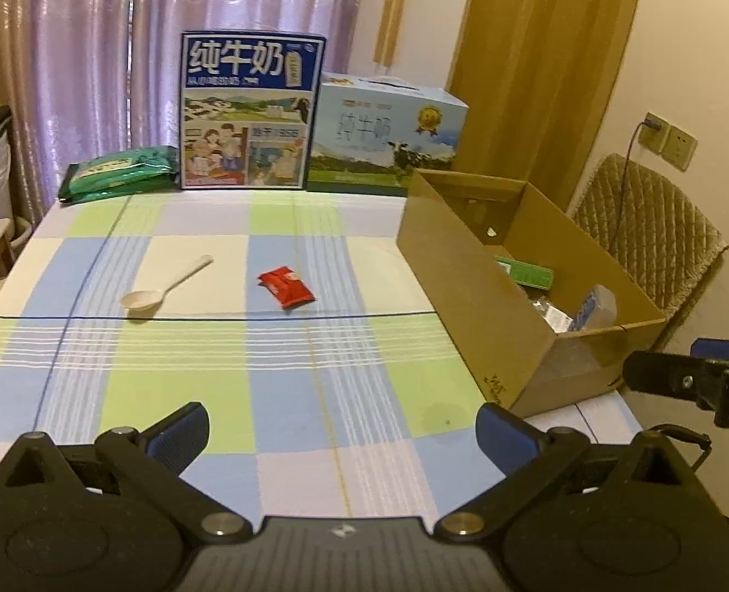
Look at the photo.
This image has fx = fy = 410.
How far off is the surface at [617, 250] from whoever took this picture? Give it in inches. Leave out the unit.
Answer:
34.6
how much behind the surface at [503, 234] is the surface at [518, 115]
Give it in inches. Leave out the unit.
Answer:
7.3
Check which of the surface at [500, 109] and the surface at [37, 423] is farther from the camera.
Answer:
surface at [500, 109]
What distance separates the surface at [384, 184] from the surface at [500, 109]? Give it in inches. Leave out the unit.
Answer:
14.7
camera to the surface at [72, 105] distance pls
Give it in inches. Leave out the unit.
Answer:
46.1
For this image, determine the depth of the surface at [384, 184]. Give it in inches. Leave out the unit.
Answer:
29.5
